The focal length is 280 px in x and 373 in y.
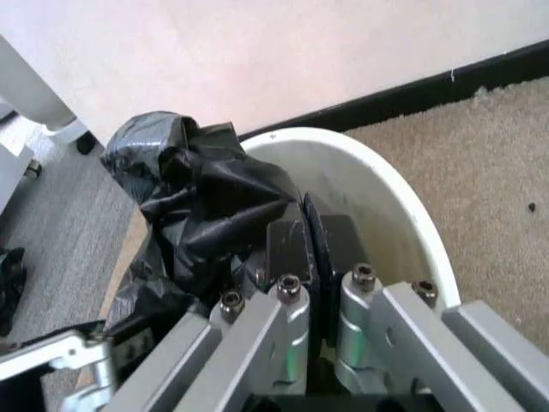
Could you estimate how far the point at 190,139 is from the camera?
175 millimetres

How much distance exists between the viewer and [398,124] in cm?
54.2

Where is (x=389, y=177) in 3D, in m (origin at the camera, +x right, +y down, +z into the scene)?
(0.080, -0.015, 0.189)

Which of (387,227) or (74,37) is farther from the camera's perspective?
(74,37)

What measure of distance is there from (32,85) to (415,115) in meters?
1.087

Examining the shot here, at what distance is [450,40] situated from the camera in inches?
17.67

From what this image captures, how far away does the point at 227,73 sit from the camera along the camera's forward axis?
0.537 m

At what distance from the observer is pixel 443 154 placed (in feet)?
1.575

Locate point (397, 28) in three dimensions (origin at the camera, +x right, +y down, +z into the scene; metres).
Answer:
(0.204, -0.215, 0.447)

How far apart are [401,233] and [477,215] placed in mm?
326

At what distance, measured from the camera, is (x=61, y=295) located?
0.733 meters

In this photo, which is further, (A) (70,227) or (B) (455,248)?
(A) (70,227)

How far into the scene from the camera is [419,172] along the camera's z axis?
48.6 centimetres

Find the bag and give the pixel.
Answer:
(206, 198)

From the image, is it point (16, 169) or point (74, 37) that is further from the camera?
point (16, 169)

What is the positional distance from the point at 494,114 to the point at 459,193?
0.134m

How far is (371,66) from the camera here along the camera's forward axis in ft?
1.622

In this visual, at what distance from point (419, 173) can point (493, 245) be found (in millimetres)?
139
